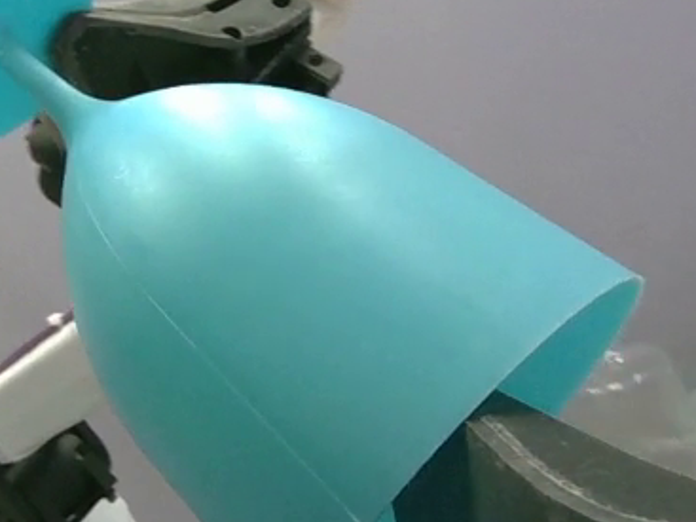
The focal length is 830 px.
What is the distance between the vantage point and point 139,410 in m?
0.132

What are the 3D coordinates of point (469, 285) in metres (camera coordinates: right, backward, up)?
(0.016, -0.117, -0.003)

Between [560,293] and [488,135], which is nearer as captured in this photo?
[560,293]

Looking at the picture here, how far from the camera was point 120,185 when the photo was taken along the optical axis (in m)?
0.134

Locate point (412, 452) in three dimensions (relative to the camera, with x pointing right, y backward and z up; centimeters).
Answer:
(0.8, -10.8, -2.4)

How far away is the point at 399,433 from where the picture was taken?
0.108 meters

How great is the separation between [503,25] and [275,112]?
2.248 feet

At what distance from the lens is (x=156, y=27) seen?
0.253 metres

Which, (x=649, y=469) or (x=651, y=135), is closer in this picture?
(x=649, y=469)

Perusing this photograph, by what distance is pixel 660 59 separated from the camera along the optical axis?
79.9 cm

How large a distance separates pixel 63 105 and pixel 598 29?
0.697 meters

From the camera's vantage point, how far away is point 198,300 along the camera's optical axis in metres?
0.121

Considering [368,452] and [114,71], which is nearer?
[368,452]

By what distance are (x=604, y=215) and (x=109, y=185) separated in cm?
75.5

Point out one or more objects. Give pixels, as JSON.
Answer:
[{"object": "glass", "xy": [289, 300]}]

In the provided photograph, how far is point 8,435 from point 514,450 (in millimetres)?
508

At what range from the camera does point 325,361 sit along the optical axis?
0.113 m

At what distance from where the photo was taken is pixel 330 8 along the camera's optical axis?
0.358 meters
